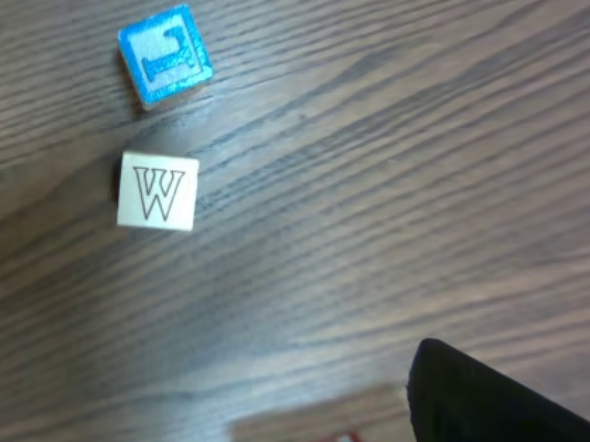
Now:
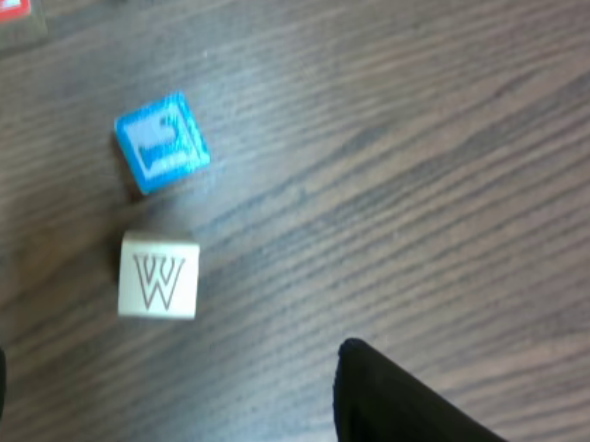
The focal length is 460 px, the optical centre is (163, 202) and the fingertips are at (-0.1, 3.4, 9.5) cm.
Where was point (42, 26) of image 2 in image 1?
out of view
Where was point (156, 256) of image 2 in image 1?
[156, 168]
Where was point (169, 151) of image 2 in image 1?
[172, 63]
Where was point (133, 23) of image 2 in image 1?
out of view
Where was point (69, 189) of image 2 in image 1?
[70, 106]
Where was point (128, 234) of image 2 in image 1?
[129, 150]
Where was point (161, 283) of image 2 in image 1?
[160, 195]
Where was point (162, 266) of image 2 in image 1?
[162, 178]
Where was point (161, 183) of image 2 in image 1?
[163, 96]
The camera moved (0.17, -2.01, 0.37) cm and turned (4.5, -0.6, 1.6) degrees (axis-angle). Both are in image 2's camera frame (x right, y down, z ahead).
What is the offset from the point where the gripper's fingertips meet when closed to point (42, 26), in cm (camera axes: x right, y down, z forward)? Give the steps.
Same point in image 1: out of view, so can't triangulate
Estimated depth ≈ 19.2 cm
Right of the camera = (x - centre x) × depth / focal length = (42 - 163) × 19.2 / 460 = -5.1 cm
Down from the camera = (y - centre y) × depth / focal length = (26 - 202) × 19.2 / 460 = -7.3 cm
Offset = (right, down, depth) - fingertips = (-5.1, -7.3, 19.2) - (-0.1, 3.4, 9.5) = (-5.0, -10.7, 9.7) cm
Would the fingertips close on that exact spot? no
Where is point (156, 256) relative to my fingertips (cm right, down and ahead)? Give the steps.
Same point in image 1: (156, 168)
Lens distortion: small
Corrected for the turn = (156, 168) rotated by (-4.5, 0.6, -1.6) degrees = (160, 204)
Parallax in y = 204 - 256 = -52 px
Pixels from centre = 204 - 202 = 2 px
Depth = (focal length × move down - pixels from centre × move ahead) / parallax = (460 × (-2.01) - 2 × 0.37) / (-52) = (-924.6 - 0.74) / (-52) = -925.34 / (-52) = 17.8 cm
Right of the camera = (x - centre x) × depth / focal length = (156 - 163) × 17.8 / 460 = -0.3 cm
Down from the camera = (y - centre y) × depth / focal length = (256 - 202) × 17.8 / 460 = 2.1 cm
Offset = (right, down, depth) - fingertips = (-0.3, 2.1, 17.8) - (-0.1, 3.4, 9.5) = (-0.2, -1.3, 8.3) cm
Would the fingertips close on that exact spot? no
